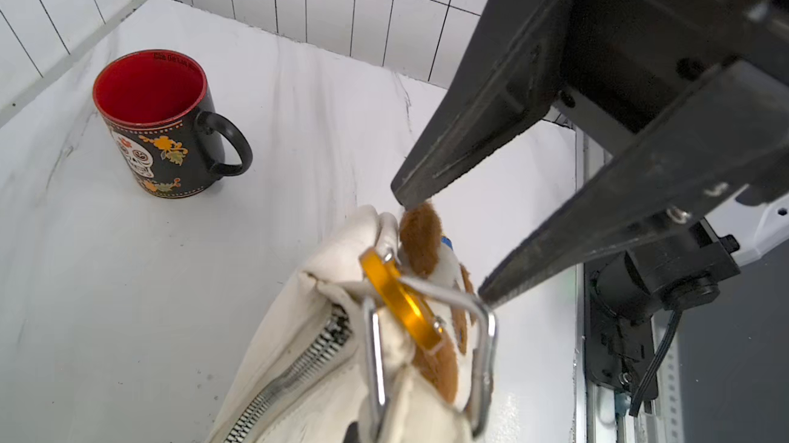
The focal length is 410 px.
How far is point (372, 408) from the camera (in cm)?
8.4
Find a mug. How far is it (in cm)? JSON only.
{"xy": [153, 95], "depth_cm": 42.7}
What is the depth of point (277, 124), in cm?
52.9
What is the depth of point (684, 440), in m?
0.389
